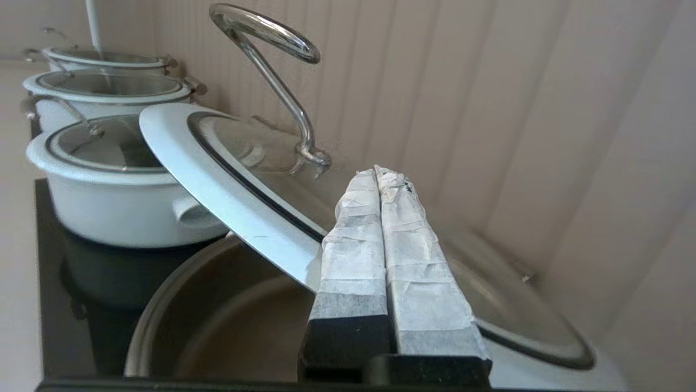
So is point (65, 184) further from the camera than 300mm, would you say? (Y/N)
Y.
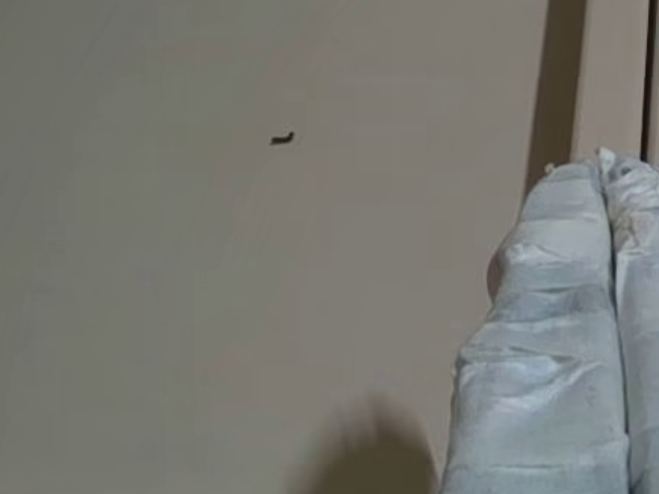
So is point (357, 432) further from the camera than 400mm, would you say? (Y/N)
N.
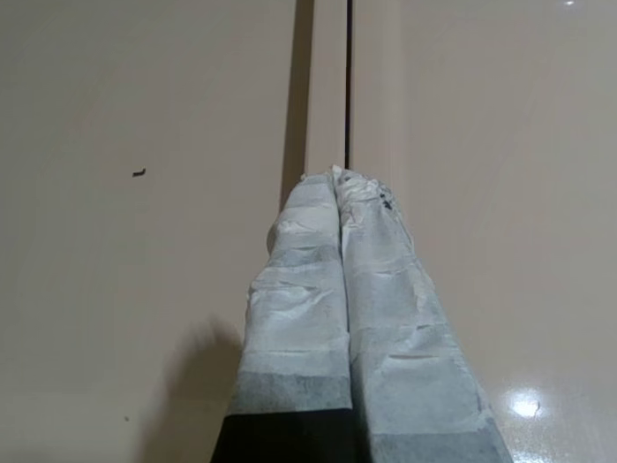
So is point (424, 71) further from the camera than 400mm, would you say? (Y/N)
N.
